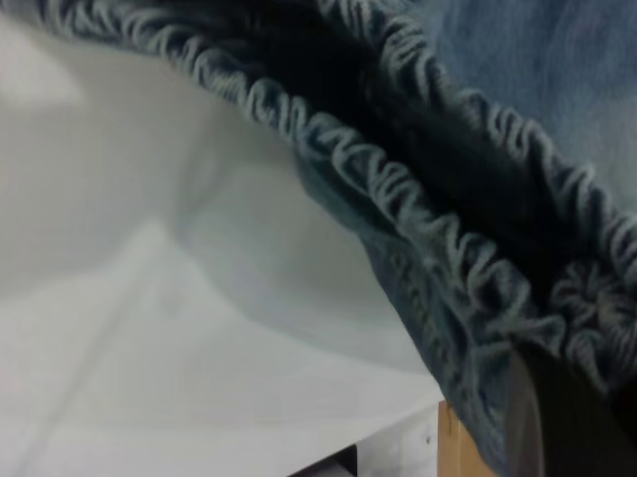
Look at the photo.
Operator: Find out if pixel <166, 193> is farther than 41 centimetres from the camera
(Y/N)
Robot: N.
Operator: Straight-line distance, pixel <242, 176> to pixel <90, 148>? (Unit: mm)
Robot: Roughly 60 millimetres in a straight line.
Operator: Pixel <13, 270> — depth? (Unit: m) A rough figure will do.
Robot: Estimated at 0.24 metres.
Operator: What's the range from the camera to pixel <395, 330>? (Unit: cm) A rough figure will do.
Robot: Maybe 35 centimetres.
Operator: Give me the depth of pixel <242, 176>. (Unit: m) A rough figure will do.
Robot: Depth: 0.27 metres.
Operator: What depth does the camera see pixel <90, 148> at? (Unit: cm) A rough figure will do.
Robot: Close to 24 centimetres.
